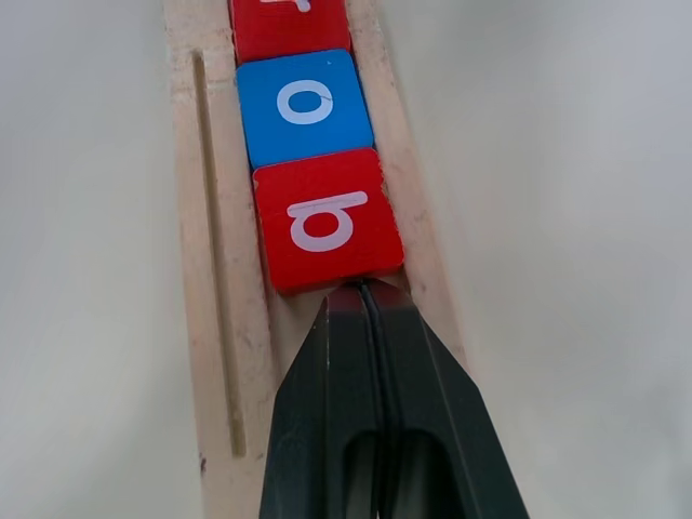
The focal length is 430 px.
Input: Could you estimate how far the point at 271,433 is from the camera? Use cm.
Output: 6.2 cm
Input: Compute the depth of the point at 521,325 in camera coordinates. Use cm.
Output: 11.1 cm
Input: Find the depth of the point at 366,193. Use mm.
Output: 99 mm
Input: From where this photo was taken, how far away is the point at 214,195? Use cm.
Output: 10.6 cm
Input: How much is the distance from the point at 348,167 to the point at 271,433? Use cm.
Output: 6.2 cm
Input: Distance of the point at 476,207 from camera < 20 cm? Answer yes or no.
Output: yes
